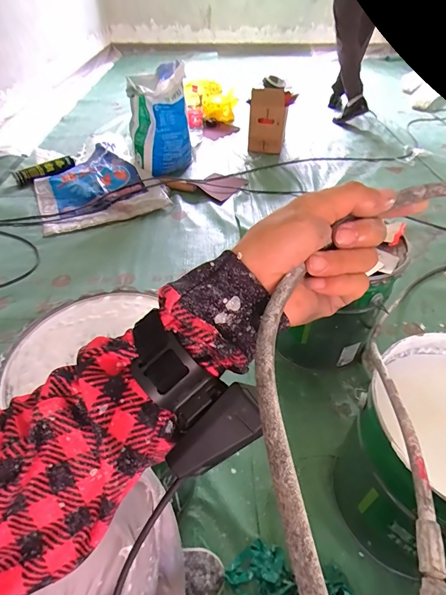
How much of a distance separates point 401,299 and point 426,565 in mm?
956

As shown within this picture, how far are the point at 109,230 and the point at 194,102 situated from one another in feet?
4.962

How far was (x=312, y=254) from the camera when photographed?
0.222 m

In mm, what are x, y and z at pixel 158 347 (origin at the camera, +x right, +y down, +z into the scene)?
(-40, 31, 218)

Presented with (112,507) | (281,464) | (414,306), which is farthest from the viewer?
(414,306)

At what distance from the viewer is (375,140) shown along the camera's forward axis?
80.83 inches

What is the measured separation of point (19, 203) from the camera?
1474 mm

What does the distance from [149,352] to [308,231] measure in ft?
0.407

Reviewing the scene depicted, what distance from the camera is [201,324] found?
0.211 meters

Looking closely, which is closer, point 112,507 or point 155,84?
point 112,507

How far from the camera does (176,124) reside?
65.77 inches

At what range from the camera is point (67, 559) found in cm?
20.9

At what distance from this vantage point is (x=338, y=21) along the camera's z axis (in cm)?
198.9

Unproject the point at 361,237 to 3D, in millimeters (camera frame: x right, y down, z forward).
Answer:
(92, -40, 231)

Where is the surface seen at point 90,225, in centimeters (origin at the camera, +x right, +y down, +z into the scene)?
(-53.8, -29.4, 142.5)

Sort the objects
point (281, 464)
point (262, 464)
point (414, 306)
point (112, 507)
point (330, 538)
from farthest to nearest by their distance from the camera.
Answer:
point (414, 306), point (262, 464), point (330, 538), point (112, 507), point (281, 464)

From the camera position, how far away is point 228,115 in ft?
7.668

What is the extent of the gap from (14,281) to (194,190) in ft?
2.743

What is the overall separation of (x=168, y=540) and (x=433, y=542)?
0.263 metres

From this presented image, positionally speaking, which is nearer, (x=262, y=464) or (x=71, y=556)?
(x=71, y=556)

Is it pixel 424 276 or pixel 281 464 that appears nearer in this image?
pixel 281 464

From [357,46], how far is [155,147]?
1432mm

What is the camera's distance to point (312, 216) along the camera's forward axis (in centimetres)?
21.7
